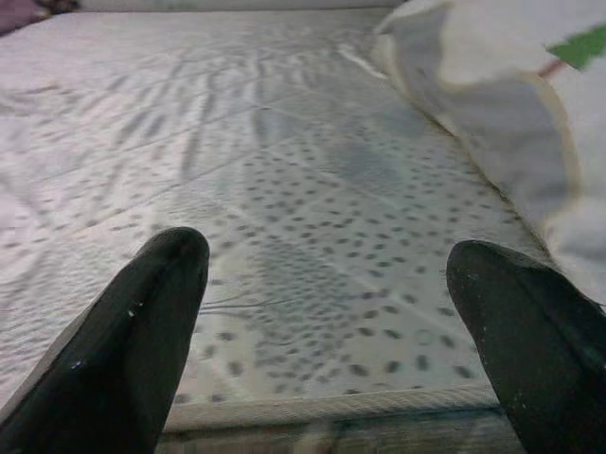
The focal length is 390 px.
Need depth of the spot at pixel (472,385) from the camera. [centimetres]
19.2 cm
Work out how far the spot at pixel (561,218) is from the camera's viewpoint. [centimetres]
26.6 cm
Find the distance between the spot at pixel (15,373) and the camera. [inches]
7.7 in
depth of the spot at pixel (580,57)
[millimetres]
275 mm
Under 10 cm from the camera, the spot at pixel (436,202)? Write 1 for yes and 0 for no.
0
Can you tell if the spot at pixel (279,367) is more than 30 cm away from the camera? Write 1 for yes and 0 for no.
0
